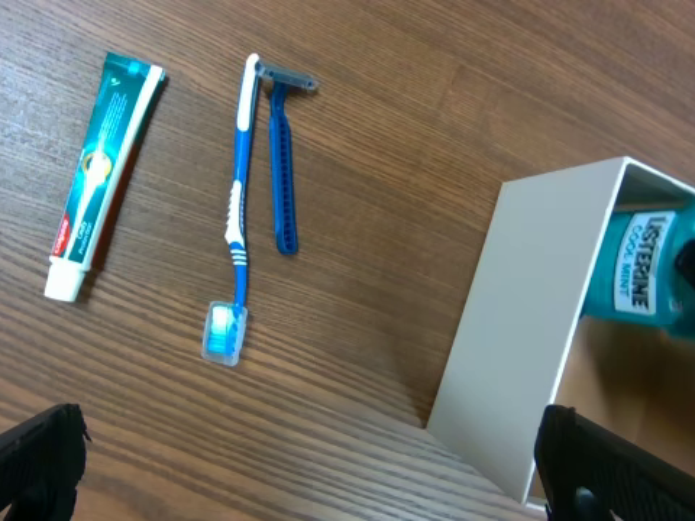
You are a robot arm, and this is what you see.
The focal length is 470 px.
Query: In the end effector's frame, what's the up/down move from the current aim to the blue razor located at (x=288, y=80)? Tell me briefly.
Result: 0.046 m up in the wrist view.
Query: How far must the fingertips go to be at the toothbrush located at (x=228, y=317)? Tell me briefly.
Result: Around 0.191 m to the toothbrush located at (x=228, y=317).
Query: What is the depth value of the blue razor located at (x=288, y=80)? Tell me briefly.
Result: 0.286 m from the camera.
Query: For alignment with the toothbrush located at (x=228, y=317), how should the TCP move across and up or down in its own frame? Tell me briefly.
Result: Shift 0.050 m left and 0.081 m down.
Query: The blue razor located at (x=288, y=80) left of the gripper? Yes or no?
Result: yes
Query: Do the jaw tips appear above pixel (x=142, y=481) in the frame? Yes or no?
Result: Yes.
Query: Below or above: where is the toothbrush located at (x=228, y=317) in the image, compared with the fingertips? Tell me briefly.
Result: The toothbrush located at (x=228, y=317) appears above the fingertips in the image.
